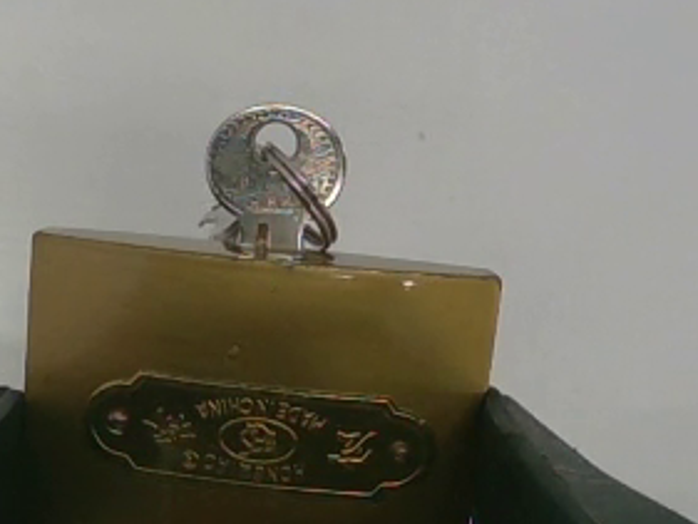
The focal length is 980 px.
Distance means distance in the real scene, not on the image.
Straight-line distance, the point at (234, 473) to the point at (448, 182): 20.5 centimetres.
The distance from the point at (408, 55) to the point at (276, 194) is 19.5 centimetres.
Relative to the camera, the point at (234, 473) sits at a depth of 13.6 centimetres.
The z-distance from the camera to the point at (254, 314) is 13.5 centimetres.
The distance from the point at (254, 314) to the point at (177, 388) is 1.5 centimetres.
